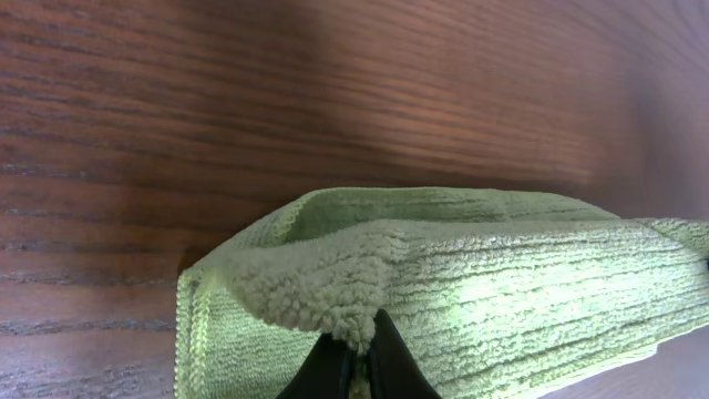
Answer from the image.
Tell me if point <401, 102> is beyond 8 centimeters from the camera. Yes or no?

yes

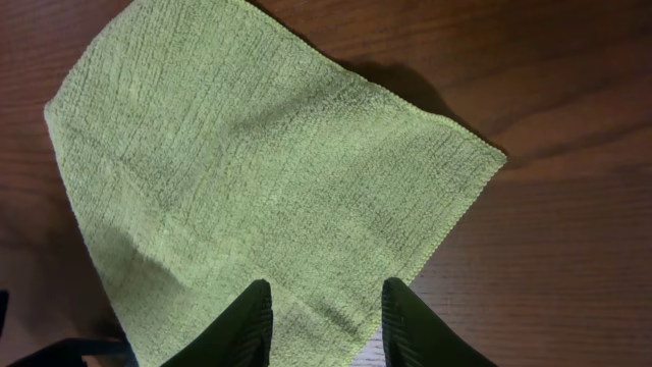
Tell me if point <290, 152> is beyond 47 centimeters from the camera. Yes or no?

no

